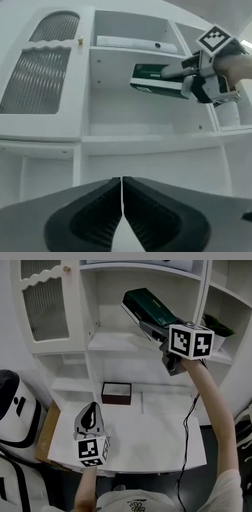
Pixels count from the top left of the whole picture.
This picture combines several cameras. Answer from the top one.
Query: How far apart are the spot at pixel (126,123) and the spot at pixel (106,23) in real space, point to point in mm? A rough figure will do. Use a full sentence.
Result: The 3D distance between the spot at pixel (126,123) and the spot at pixel (106,23) comes to 520mm.
Query: What depth does the camera see the spot at pixel (45,113) at in mm? A rough figure will do. Use a full sentence.
Result: Relative to the camera, the spot at pixel (45,113) sits at a depth of 295mm.
Query: How far away from the viewer does the spot at pixel (20,190) sit in mm? A rough figure will do. Use a full sentence.
Result: Relative to the camera, the spot at pixel (20,190) sits at a depth of 403mm.
Query: The spot at pixel (105,140) and the spot at pixel (126,123): which of them is farther from the lens? Use a full sentence.
Result: Looking at the spot at pixel (105,140) and the spot at pixel (126,123), the one further back is the spot at pixel (126,123).
